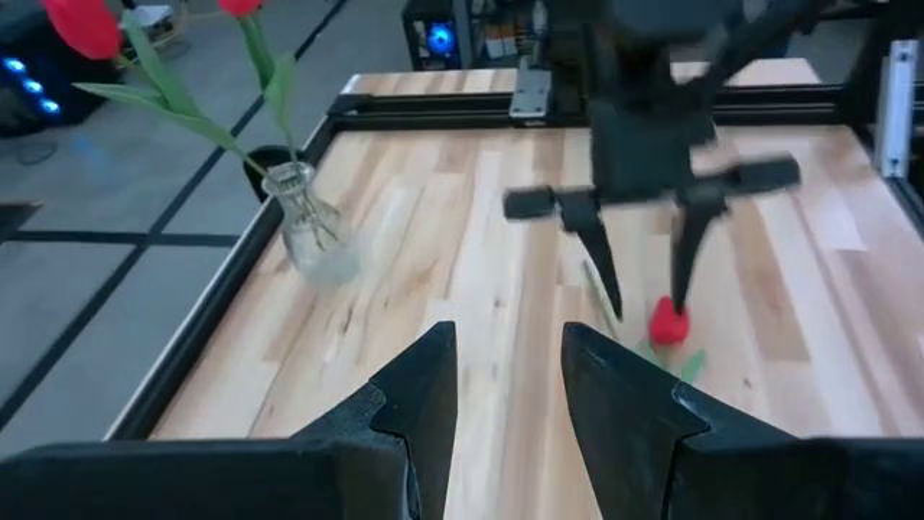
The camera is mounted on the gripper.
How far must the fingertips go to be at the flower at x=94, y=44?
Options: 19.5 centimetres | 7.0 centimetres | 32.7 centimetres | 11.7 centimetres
32.7 centimetres
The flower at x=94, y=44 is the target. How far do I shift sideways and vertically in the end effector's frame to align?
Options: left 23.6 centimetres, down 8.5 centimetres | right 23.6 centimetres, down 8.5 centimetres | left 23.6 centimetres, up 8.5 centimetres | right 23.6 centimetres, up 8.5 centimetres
left 23.6 centimetres, up 8.5 centimetres
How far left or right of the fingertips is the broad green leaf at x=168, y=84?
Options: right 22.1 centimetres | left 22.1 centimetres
left 22.1 centimetres
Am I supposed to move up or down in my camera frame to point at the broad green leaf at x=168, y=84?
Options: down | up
up
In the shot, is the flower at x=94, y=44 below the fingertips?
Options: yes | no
no
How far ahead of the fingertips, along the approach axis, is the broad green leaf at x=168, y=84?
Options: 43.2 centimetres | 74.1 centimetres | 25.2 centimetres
25.2 centimetres
